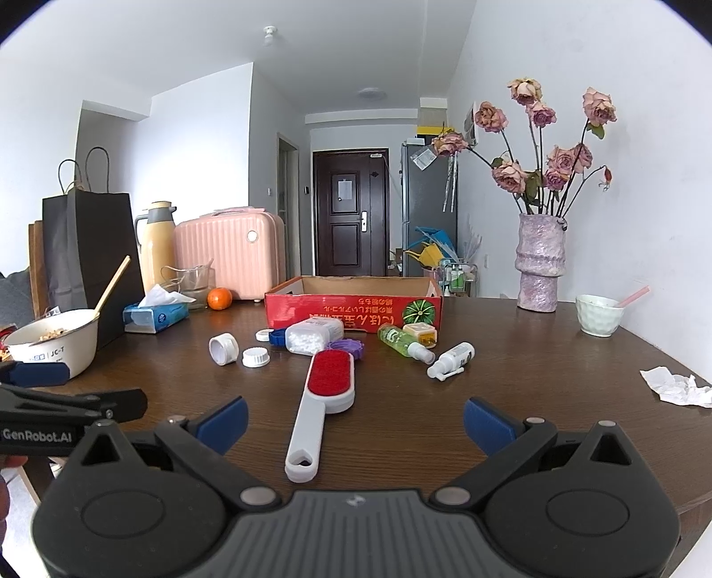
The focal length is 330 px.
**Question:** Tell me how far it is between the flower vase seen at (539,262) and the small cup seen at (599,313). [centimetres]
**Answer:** The distance is about 21.7 cm.

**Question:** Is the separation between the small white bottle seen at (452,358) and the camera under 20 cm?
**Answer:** No

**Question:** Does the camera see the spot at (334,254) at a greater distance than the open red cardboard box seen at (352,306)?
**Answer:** Yes

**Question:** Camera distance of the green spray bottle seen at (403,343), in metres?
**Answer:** Depth: 0.486 m.

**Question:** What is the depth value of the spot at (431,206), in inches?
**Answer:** About 123.3 in.

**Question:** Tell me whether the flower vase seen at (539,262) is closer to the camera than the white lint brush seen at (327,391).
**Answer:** No

